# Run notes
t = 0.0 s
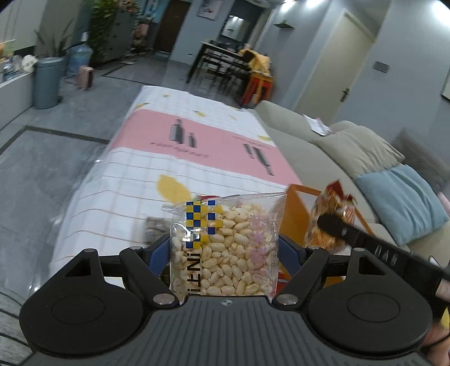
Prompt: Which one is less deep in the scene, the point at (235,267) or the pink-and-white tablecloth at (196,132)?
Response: the point at (235,267)

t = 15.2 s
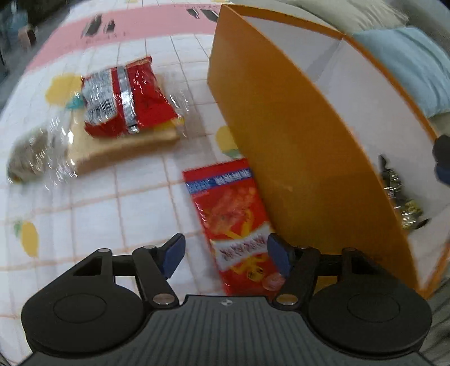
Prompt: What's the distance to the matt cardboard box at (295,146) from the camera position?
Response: 0.13 m

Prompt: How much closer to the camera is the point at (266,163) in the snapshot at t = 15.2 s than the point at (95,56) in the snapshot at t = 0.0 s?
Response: 1.86 m

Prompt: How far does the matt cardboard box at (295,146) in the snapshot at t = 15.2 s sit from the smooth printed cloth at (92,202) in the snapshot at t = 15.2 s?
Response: 0.17 m

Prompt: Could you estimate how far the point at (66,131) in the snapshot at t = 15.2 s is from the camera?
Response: 0.18 m

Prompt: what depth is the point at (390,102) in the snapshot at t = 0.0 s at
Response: 1.16 m

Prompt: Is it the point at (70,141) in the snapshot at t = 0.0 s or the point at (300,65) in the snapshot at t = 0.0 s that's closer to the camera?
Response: the point at (70,141) in the snapshot at t = 0.0 s

